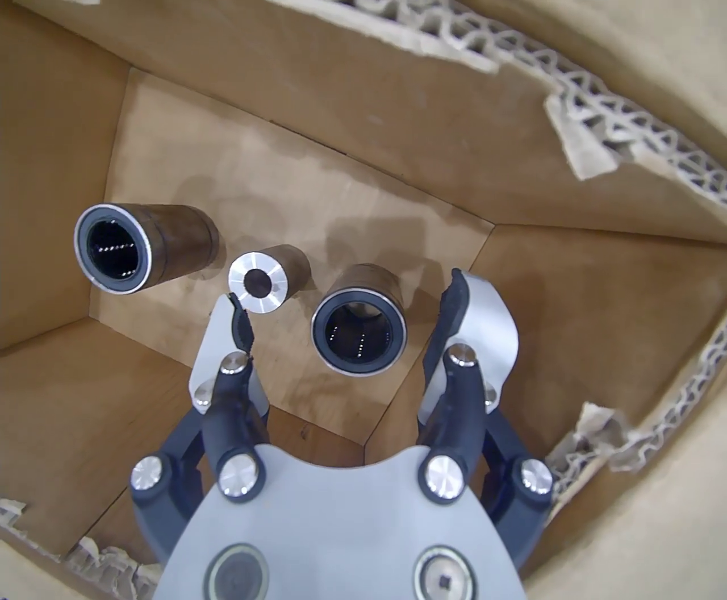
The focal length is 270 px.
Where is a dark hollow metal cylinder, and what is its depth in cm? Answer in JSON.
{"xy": [167, 230], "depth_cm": 15.7}
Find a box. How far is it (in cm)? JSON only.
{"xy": [412, 138], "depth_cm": 9.2}
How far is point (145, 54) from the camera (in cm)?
13.2
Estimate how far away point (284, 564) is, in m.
0.044
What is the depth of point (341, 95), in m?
0.082
